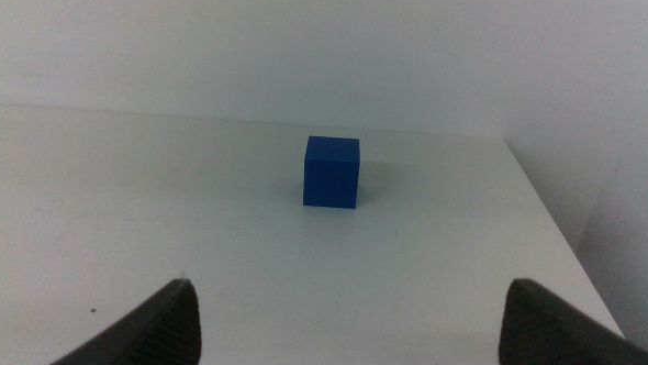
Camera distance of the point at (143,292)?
Somewhere near 35.7cm.

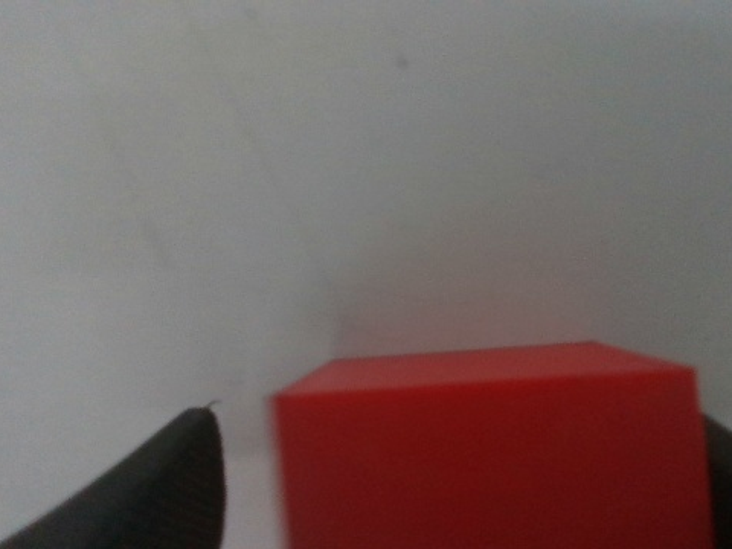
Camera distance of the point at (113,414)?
Somewhere near 13.9cm.

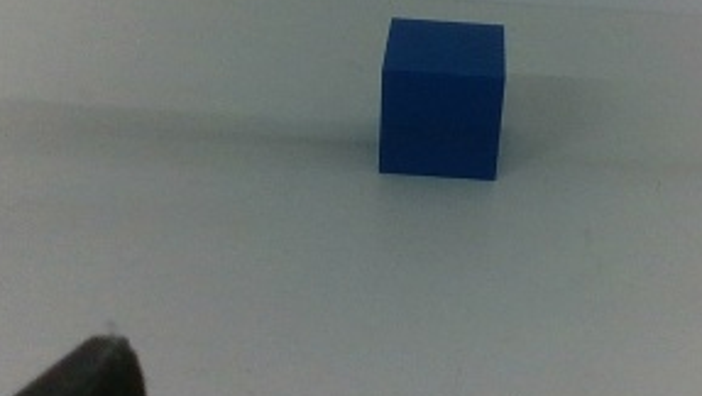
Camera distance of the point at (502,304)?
Somewhere near 40.4cm.

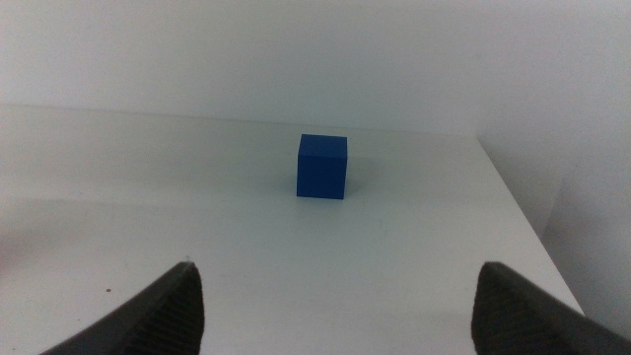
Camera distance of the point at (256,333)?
Somewhere near 31.5cm.

